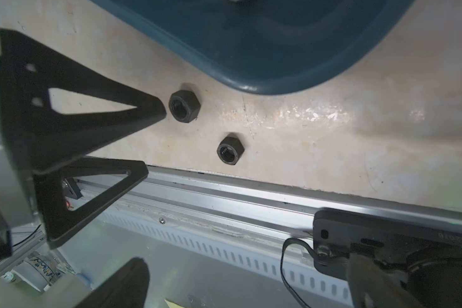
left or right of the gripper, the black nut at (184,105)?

left

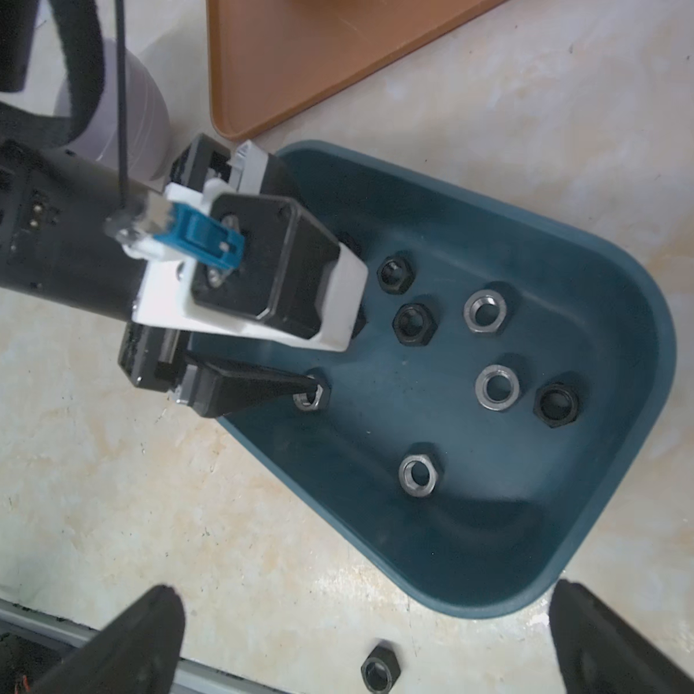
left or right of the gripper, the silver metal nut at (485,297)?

right

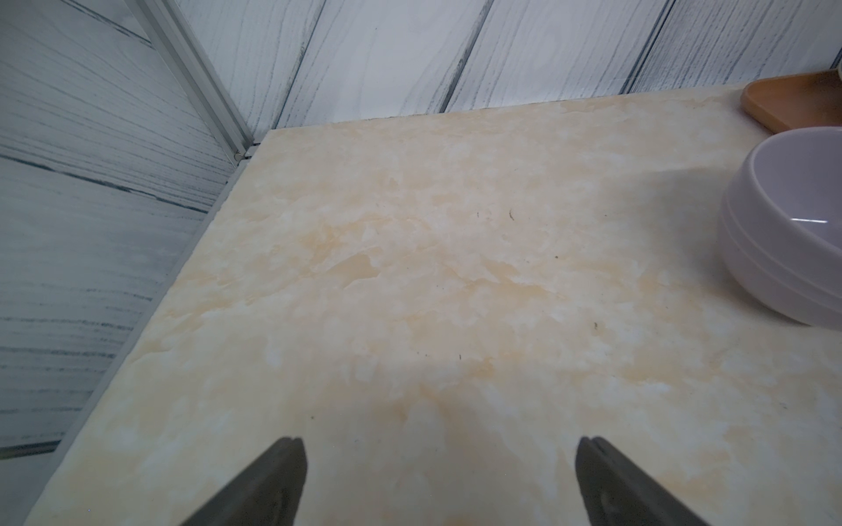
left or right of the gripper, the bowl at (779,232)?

right

